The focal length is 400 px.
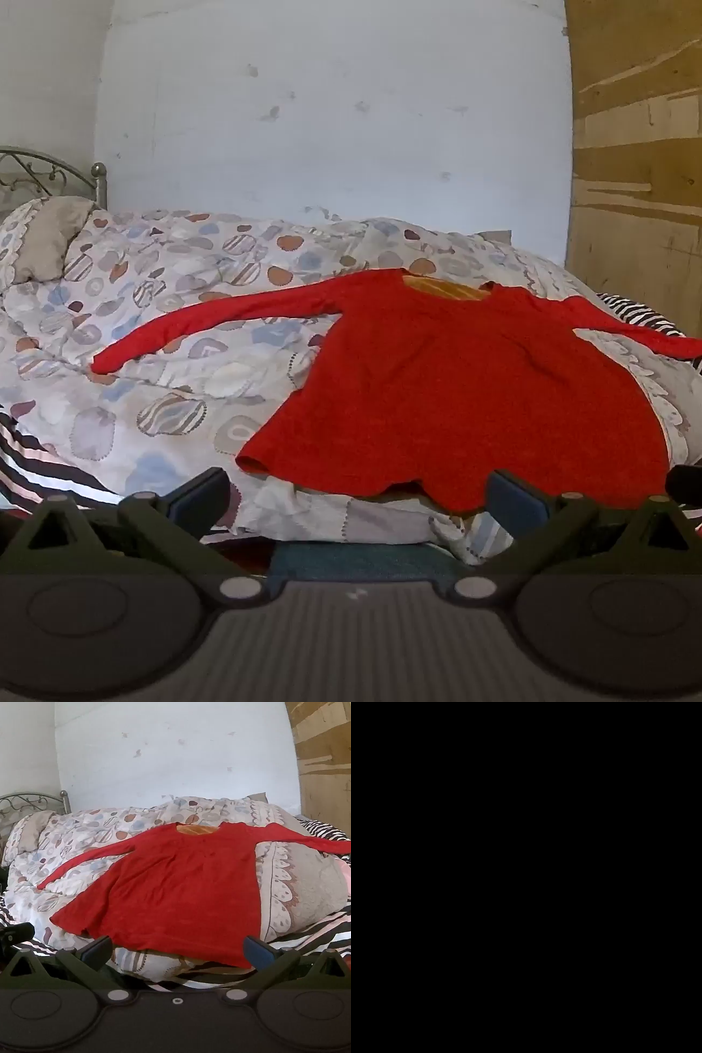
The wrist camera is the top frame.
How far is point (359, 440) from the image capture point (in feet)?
1.013

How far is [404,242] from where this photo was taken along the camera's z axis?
34.28 inches

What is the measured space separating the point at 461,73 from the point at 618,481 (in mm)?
1731

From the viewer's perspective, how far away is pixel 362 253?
0.836 m

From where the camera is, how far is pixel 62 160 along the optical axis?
1.267m

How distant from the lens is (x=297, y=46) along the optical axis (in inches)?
53.71

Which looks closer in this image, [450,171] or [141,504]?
[141,504]

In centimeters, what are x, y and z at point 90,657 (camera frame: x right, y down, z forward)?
(-3.5, 4.0, 3.3)

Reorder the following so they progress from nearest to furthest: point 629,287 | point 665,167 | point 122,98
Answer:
1. point 665,167
2. point 629,287
3. point 122,98

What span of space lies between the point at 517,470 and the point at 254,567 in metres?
0.206

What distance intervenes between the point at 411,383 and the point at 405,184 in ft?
4.566

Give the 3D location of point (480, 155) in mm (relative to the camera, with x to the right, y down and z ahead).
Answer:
(543, -838, 1492)

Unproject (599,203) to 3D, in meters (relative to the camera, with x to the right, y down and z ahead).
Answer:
(0.959, -0.587, 1.261)

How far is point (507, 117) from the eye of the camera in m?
1.418

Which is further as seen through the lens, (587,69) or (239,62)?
(239,62)

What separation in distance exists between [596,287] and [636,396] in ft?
4.129

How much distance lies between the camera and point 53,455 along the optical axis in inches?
12.99

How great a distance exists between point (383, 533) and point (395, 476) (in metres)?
0.040

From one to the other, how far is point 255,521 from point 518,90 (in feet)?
6.081

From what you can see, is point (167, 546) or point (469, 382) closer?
point (167, 546)

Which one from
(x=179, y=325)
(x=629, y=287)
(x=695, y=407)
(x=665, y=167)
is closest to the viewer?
(x=695, y=407)

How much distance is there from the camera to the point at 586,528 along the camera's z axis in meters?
0.074

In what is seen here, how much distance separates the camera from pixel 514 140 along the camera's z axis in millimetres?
1448
